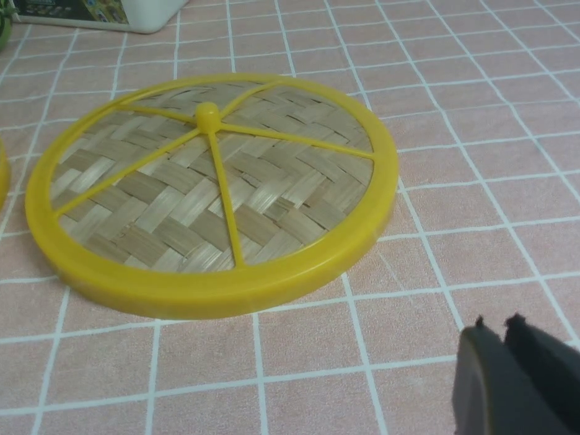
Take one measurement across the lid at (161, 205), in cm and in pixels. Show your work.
True size: about 21.0 cm
Opposite edges: (31, 229), (398, 164)
Apparent size = sqrt((398 - 31)^2 + (229 - 164)^2) = 373 px
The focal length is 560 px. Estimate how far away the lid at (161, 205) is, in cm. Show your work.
Depth = focal length * true size / apparent size = 560 * 21.0 / 373 = 31.5 cm
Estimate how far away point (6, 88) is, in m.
0.467
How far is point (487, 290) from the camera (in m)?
0.282
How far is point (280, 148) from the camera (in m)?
0.344
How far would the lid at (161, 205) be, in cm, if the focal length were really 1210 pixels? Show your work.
Depth = focal length * true size / apparent size = 1210 * 21.0 / 373 = 68.1 cm
